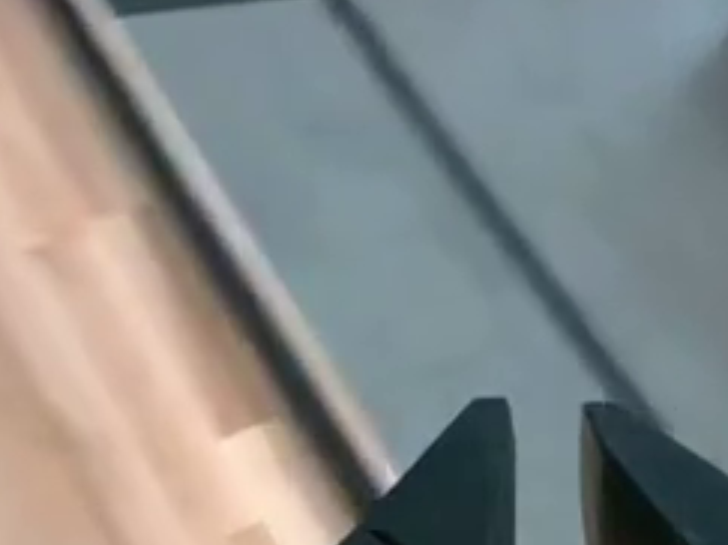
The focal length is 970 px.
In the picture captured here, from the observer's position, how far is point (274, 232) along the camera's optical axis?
180.2 cm

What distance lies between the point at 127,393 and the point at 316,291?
1.160m

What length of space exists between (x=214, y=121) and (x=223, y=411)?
134.5 centimetres

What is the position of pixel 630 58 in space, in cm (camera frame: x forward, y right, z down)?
(261.1, 73.1, -58.6)

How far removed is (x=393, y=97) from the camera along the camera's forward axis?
214.7 centimetres

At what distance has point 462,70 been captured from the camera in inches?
90.08

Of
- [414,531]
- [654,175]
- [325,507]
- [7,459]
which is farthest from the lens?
[654,175]

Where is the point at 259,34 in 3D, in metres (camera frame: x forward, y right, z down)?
(2.088, -0.213, -0.499)

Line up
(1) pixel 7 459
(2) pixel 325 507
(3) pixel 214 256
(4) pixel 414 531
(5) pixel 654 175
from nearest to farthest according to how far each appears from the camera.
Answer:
(4) pixel 414 531 < (1) pixel 7 459 < (2) pixel 325 507 < (3) pixel 214 256 < (5) pixel 654 175

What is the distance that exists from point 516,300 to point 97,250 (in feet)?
4.517

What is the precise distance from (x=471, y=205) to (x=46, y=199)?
1.460 m

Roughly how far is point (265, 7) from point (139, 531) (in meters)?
1.735

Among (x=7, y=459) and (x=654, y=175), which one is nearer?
(x=7, y=459)

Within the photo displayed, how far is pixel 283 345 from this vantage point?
648mm

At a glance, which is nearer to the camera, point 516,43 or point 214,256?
point 214,256

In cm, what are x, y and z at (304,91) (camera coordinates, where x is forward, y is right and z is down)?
(204.1, -11.7, -37.3)

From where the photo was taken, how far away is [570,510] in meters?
1.702

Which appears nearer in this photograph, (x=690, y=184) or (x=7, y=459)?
(x=7, y=459)

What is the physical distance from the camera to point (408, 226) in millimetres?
1945

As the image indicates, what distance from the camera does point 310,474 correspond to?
61.9 centimetres

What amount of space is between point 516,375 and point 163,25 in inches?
38.41

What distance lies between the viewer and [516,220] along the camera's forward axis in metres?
2.074

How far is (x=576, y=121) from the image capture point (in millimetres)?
2361
